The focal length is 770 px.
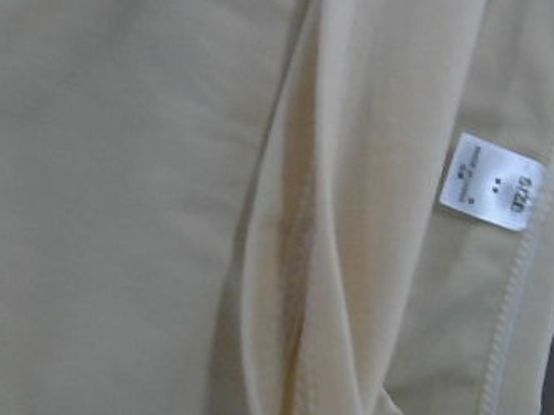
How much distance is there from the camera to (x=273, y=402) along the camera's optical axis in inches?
7.68

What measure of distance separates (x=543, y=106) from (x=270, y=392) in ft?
0.363

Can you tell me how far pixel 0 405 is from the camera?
194mm

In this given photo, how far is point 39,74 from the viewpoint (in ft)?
0.661

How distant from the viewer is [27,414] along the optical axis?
194 mm

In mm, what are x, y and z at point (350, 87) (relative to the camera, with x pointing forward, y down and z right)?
(207, -31, 20)

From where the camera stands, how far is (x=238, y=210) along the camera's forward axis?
8.12 inches

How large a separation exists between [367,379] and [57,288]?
0.271ft

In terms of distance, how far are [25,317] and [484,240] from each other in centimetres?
12.3

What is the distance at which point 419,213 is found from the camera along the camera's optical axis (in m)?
0.202

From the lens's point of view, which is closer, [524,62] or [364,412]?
[364,412]

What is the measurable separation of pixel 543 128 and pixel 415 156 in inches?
1.67

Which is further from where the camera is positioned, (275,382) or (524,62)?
(524,62)

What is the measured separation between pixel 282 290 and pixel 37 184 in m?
0.068

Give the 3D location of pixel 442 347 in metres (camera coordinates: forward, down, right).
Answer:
(0.207, 0.038, 0.045)

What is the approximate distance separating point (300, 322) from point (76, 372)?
0.059 m

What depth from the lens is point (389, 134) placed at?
8.04 inches

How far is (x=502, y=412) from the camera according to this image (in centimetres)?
20.4

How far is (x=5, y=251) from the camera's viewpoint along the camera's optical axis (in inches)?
7.86

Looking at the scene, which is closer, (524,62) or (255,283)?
(255,283)

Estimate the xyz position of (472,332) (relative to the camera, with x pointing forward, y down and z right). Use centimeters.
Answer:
(20.8, 3.4, 5.4)
